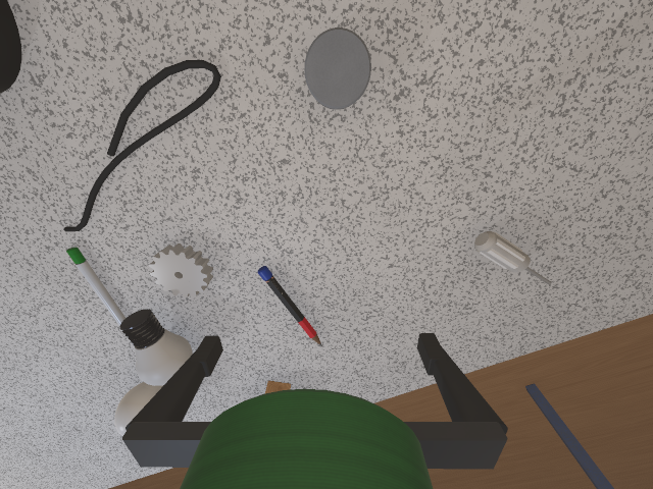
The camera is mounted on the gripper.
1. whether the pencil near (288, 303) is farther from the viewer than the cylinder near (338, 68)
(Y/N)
Y.
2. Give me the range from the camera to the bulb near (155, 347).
22.4 cm.
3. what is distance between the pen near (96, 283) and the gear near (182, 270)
9.2 cm.
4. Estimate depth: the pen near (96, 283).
22.6 cm.
